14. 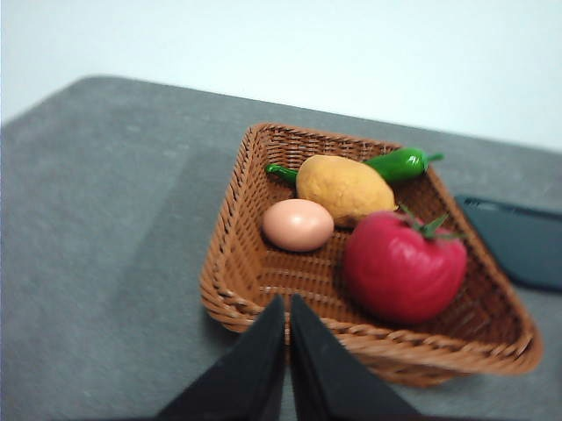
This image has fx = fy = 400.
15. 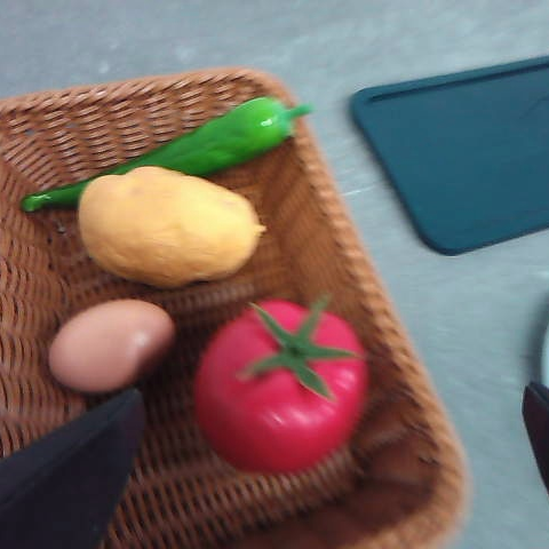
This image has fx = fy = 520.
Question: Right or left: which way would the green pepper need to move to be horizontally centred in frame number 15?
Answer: right

